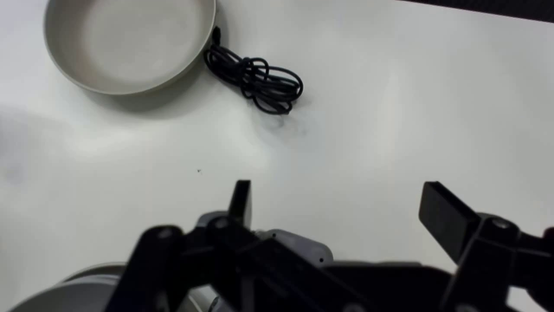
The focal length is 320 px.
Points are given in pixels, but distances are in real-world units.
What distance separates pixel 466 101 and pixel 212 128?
0.326m

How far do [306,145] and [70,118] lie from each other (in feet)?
1.039

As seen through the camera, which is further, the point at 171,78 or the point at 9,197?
the point at 9,197

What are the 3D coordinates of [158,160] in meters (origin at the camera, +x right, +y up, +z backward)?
(-0.155, -0.005, -0.408)

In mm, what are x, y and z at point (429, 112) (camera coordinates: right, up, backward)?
(191, 57, -402)

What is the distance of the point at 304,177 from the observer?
1.294ft

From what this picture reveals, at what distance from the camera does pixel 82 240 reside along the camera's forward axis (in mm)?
393

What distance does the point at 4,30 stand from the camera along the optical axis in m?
0.458

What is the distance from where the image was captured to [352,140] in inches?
15.76

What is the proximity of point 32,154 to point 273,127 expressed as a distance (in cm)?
31.9

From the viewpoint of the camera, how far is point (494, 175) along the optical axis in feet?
1.254

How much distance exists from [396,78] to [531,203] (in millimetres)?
217

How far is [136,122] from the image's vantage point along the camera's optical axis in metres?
0.420

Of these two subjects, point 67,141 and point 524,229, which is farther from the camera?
point 67,141

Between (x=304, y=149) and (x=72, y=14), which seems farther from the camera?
(x=72, y=14)

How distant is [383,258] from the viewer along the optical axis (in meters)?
0.371

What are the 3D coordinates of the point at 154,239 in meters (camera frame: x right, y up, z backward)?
(-0.040, -0.027, -0.104)

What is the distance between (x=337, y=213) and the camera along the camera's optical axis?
0.383 meters

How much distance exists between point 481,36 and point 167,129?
431 millimetres

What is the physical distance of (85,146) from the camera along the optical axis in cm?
41.7

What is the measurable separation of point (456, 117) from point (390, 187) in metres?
0.124
